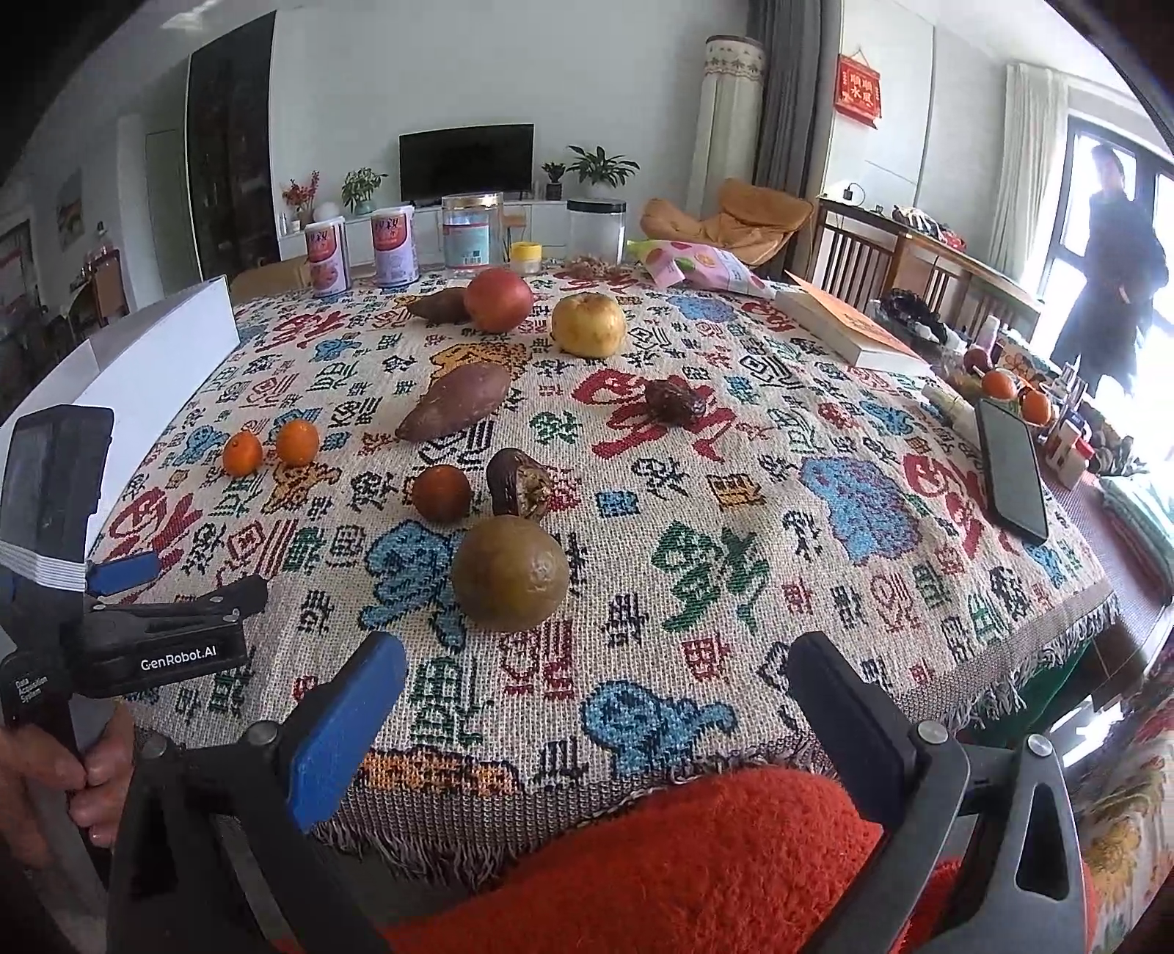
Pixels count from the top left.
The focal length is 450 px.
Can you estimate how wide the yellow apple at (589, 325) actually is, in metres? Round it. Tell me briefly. Measured across, the yellow apple at (589, 325) comes to 0.07 metres.
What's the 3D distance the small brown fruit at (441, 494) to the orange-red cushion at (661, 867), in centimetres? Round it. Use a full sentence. The estimated distance from the orange-red cushion at (661, 867) to the small brown fruit at (441, 494) is 19 centimetres.
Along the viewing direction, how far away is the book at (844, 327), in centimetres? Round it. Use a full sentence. Seen from the camera, the book at (844, 327) lies at a depth of 47 centimetres.
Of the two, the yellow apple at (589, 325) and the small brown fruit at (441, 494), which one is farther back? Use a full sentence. Looking at the yellow apple at (589, 325) and the small brown fruit at (441, 494), the one further back is the yellow apple.
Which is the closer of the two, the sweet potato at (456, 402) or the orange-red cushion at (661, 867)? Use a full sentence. Between the sweet potato at (456, 402) and the orange-red cushion at (661, 867), the one more in the foreground is the orange-red cushion.
